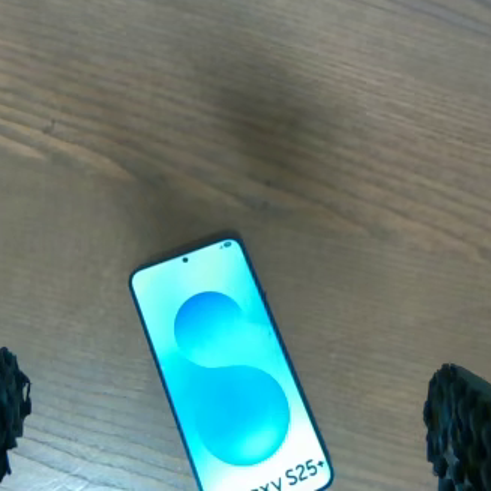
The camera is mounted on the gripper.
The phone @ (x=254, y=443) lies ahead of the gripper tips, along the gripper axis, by 4.8 in.
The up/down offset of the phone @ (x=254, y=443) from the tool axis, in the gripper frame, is 6.5 in down.
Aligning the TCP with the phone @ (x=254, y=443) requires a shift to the right.
